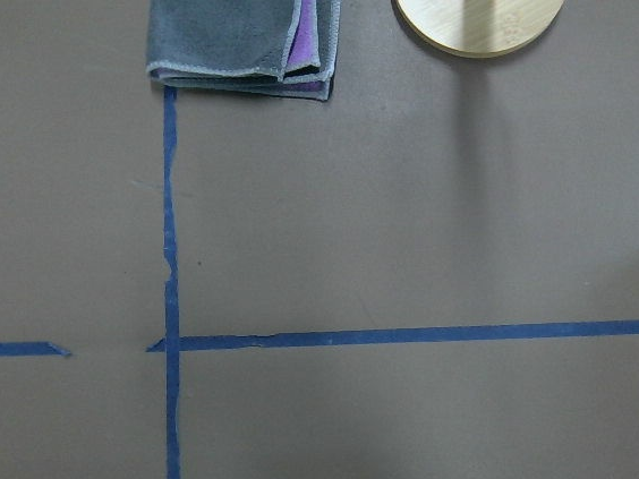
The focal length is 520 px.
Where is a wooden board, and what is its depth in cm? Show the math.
Location: (462, 27)
Opposite edges: (414, 28), (545, 28)
Size in the image = 545 - 414 = 131 px
Physical size ≈ 9.3 cm
Distance from the camera = focal length * physical size / size in the image = 520 * 9.3 / 131 = 36.9 cm
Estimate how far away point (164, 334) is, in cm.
37.7
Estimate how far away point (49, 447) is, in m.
0.375
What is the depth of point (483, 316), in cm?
37.4
